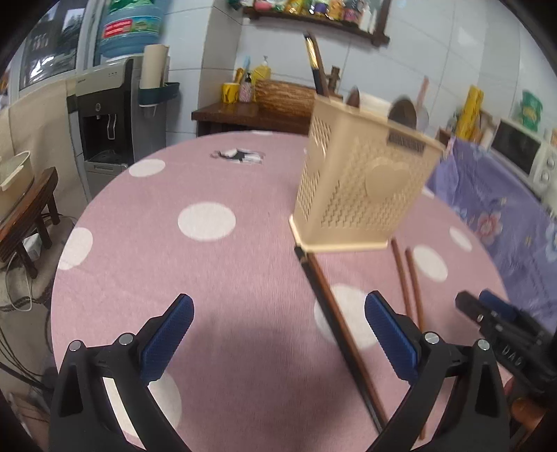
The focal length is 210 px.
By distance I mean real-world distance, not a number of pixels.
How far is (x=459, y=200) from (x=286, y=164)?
36.15 inches

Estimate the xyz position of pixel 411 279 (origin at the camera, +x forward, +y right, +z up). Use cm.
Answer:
(22.7, 16.7, -5.9)

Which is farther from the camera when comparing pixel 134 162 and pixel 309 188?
pixel 134 162

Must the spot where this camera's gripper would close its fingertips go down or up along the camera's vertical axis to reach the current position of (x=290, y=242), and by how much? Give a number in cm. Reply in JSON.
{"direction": "up", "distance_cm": 2.5}

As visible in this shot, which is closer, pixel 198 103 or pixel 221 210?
pixel 221 210

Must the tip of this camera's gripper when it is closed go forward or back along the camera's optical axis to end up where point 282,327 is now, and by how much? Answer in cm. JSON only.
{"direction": "forward", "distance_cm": 3.4}

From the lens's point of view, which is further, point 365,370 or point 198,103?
point 198,103

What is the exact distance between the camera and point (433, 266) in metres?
0.254

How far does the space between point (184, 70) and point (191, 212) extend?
0.788 metres

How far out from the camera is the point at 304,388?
127 mm

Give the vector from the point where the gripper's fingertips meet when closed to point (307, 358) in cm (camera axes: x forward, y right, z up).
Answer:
(1.6, 2.3, -6.4)

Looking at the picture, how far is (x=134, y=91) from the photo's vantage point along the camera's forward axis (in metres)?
0.483

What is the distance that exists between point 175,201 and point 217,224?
74 millimetres

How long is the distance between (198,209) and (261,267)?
119 millimetres

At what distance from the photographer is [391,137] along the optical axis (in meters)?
0.149

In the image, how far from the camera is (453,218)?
40.2 centimetres

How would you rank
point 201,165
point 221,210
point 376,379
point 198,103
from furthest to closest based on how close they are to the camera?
point 198,103
point 201,165
point 221,210
point 376,379

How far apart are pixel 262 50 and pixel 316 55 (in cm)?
106.7

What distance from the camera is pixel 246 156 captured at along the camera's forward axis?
0.398m

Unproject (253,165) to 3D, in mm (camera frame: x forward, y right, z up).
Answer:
(373, -47, 123)

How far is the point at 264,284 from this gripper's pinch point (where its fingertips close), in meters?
0.066

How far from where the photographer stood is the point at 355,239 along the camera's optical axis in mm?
241

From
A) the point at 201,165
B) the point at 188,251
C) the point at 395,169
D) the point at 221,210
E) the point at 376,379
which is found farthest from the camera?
the point at 201,165

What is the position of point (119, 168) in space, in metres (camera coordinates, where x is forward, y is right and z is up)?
(0.624, -0.613, 0.251)

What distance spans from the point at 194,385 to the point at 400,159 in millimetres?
252

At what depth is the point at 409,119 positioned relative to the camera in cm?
18.6

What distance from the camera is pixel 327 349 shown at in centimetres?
15.4
